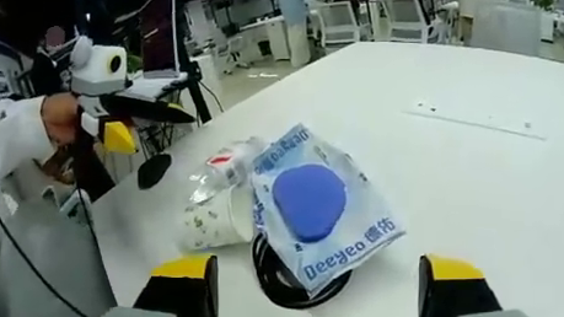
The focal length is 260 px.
Query: How wide is the blue-and-white wipes pack, so I know how far to open the claw (m)?
Result: 0.124m
